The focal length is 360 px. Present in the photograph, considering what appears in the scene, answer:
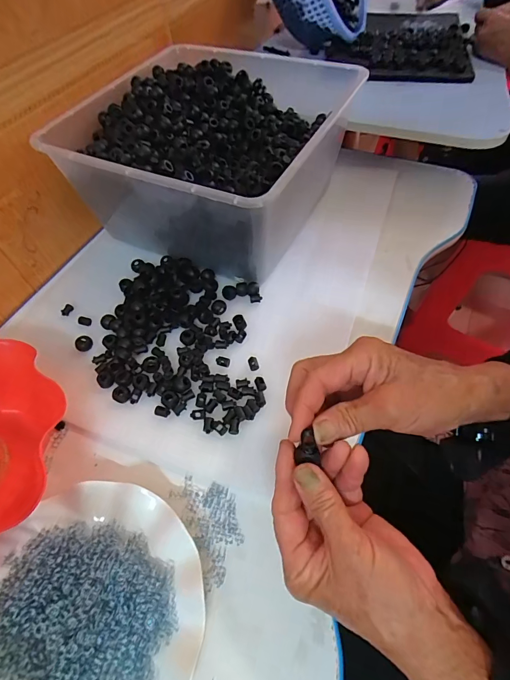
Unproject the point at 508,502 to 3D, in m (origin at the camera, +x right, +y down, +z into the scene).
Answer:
(0.238, 0.153, 0.339)

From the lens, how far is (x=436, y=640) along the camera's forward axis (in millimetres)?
199

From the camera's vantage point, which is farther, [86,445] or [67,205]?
[67,205]

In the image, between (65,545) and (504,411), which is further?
(65,545)

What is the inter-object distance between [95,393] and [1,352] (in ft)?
0.321

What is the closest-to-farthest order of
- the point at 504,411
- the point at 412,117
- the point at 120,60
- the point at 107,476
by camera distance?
the point at 504,411 → the point at 107,476 → the point at 120,60 → the point at 412,117

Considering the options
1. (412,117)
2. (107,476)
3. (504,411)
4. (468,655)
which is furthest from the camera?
(412,117)

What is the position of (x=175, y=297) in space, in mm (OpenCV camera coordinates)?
(-92, -49, 419)

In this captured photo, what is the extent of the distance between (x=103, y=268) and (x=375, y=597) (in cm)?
45.1

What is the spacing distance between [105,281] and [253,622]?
392mm

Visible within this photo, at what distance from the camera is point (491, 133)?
691mm

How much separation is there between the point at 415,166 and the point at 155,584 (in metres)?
0.648

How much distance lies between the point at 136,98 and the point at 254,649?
574 millimetres

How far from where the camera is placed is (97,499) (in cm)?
30.9

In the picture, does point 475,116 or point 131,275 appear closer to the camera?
point 131,275

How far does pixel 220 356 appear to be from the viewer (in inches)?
15.23

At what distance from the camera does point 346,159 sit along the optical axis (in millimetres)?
591

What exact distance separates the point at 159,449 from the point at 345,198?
446 mm

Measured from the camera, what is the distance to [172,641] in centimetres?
25.5

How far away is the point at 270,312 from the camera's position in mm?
421

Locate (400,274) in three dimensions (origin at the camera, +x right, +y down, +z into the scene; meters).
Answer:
(0.189, -0.084, 0.467)

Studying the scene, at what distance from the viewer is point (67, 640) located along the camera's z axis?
0.819 feet

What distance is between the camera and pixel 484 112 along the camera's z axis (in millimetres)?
658
